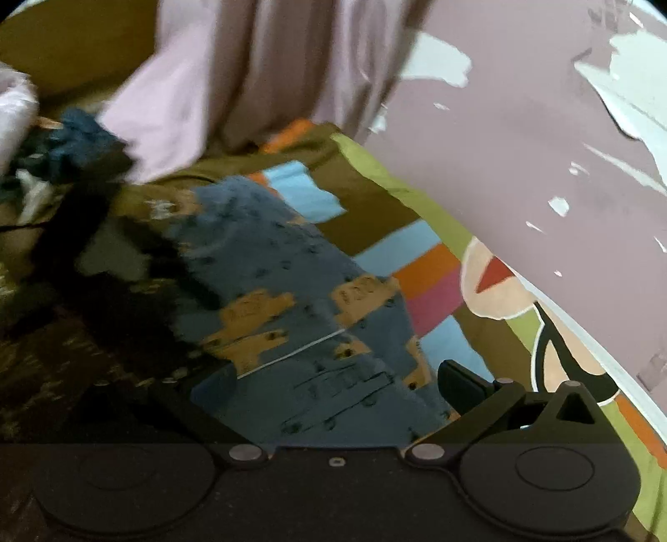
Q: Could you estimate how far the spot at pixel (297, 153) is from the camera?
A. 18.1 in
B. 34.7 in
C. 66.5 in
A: A.
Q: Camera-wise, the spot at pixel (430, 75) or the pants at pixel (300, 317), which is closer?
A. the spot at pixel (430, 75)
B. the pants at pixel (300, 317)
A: B.
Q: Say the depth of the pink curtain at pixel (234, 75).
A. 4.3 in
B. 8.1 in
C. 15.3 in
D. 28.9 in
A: C.
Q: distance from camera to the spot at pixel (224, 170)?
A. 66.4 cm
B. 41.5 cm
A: B.
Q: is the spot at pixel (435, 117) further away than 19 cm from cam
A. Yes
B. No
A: A.
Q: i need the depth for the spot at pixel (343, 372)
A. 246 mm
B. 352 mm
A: A.
